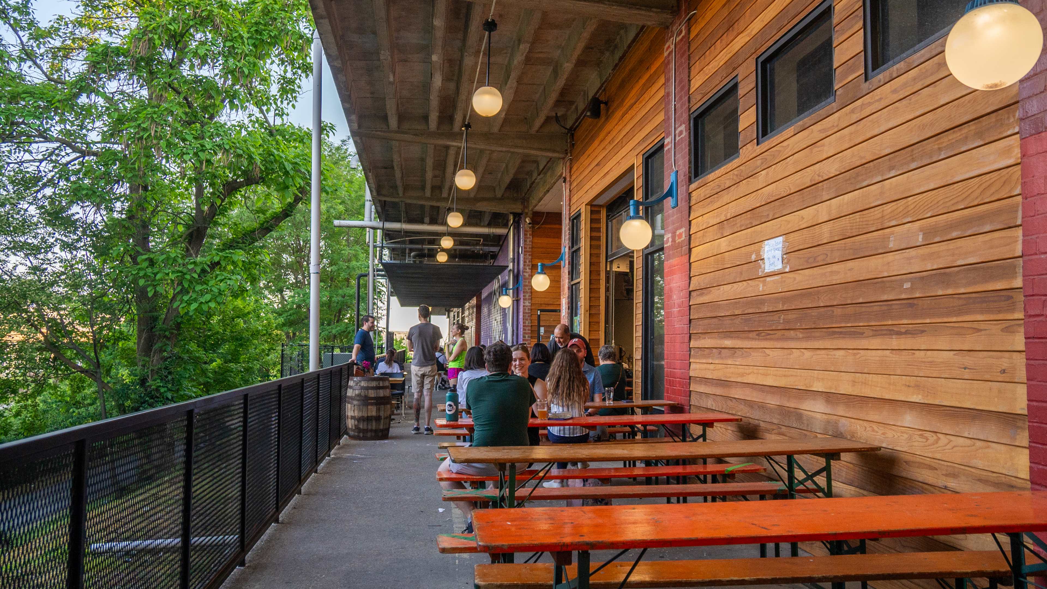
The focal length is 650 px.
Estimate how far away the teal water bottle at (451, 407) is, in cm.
654.7
